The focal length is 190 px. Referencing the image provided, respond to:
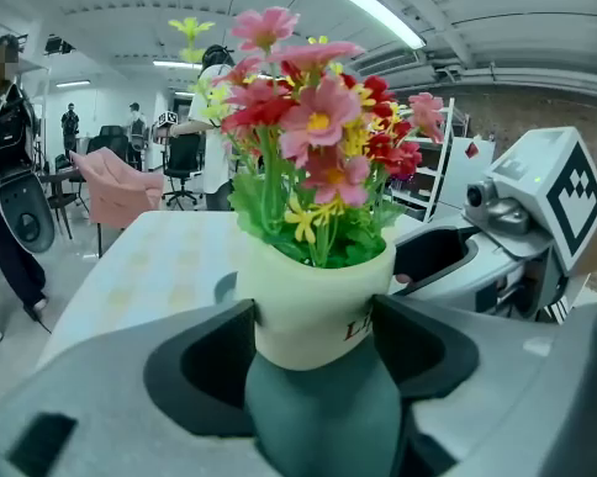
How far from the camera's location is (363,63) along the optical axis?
91.64 inches

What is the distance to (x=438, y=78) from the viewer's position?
1763 mm

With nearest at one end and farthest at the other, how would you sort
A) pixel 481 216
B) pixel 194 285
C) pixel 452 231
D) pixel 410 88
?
pixel 481 216, pixel 452 231, pixel 194 285, pixel 410 88

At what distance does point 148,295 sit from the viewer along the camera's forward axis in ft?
0.572

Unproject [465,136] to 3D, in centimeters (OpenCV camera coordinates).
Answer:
(238.7, -138.6, 180.3)

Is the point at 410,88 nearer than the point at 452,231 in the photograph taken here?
No

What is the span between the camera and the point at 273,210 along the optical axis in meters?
0.090

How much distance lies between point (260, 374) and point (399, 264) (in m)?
0.160

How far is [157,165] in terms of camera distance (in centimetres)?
445.8

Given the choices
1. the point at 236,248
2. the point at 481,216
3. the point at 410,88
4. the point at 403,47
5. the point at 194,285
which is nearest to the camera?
the point at 481,216

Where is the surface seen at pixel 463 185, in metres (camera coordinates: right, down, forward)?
(1.925, -0.561, 1.652)

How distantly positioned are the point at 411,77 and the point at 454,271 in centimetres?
375.4

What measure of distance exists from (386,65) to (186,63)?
3774 mm

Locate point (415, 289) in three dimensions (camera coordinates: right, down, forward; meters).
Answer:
(0.077, 0.036, 0.112)

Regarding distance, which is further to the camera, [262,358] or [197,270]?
[197,270]

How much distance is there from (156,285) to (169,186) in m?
3.397

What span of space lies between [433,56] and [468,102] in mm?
897

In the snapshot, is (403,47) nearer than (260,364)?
No

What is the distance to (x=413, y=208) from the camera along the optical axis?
7.680 ft

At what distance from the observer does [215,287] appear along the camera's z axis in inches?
7.24

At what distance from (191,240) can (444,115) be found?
2.908m

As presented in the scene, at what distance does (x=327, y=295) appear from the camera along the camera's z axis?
0.081 metres

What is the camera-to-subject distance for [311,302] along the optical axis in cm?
8.3
